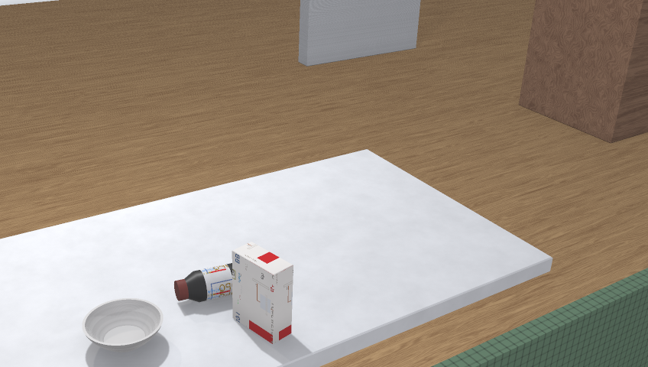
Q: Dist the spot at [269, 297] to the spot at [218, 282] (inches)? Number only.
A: 5
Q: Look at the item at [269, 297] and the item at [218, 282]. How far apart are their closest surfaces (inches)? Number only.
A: 1
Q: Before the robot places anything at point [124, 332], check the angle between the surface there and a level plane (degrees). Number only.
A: 0
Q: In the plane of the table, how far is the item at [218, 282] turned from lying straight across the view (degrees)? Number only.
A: 26
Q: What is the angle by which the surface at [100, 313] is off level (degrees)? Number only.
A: 58
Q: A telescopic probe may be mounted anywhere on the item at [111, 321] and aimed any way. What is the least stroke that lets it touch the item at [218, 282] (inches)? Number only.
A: 2
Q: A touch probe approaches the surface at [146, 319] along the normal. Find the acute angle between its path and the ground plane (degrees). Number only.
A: 43
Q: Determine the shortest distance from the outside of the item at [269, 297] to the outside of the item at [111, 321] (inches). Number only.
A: 4
